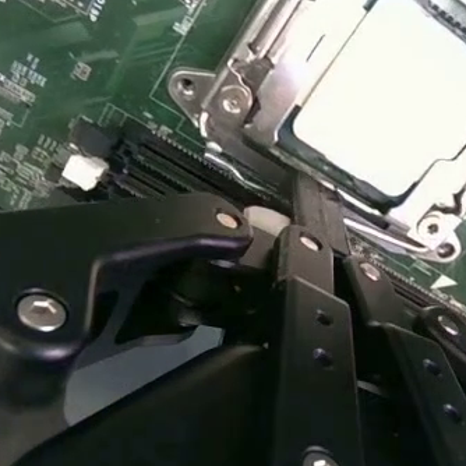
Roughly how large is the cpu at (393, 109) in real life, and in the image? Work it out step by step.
True size ≈ 4.5 cm
Edge pixels: (349, 174), (449, 31)
Size in the image = √((449 − 349)² + (174 − 31)²) = 174 px
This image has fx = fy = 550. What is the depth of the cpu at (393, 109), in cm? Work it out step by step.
Distance = focal length × true size ÷ size in the image = 550 × 4.5 ÷ 174 = 14.2 cm
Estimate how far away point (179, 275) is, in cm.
10.7
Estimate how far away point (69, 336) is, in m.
0.069
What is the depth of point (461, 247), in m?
0.178
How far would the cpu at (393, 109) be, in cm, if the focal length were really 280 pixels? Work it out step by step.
Distance = focal length × true size ÷ size in the image = 280 × 4.5 ÷ 174 = 7.2 cm
